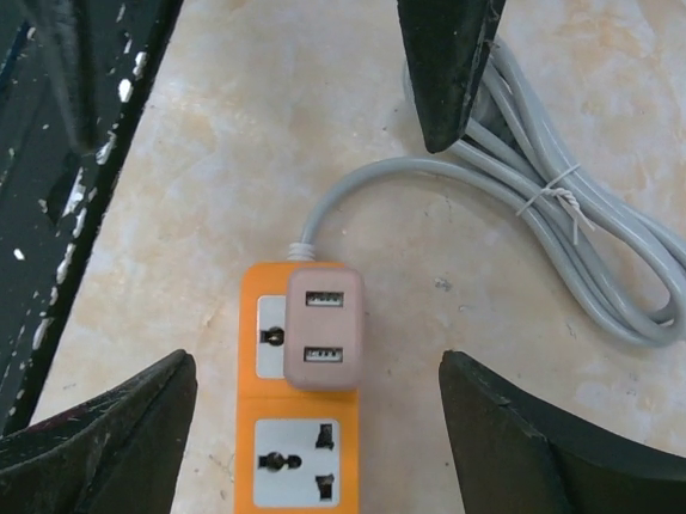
- estimated width of the plug at <322, 361>: 2.5 centimeters
- length of the plug at <322, 361>: 4.0 centimeters
- the plug at <322, 361> distance from viewpoint: 16.6 centimeters
